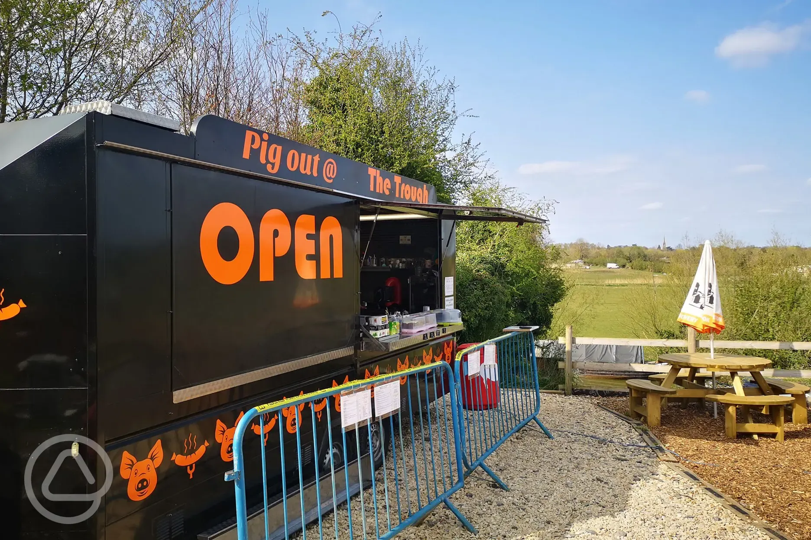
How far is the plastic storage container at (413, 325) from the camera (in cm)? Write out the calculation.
Endpoints: (400, 324), (425, 324)
Physical size ≈ 27.8 cm
Size in the image = 425 - 400 = 25 px
Focal length ≈ 540 px
Distance from the camera = focal length × physical size / size in the image = 540 × 27.8 / 25 = 600.5 cm
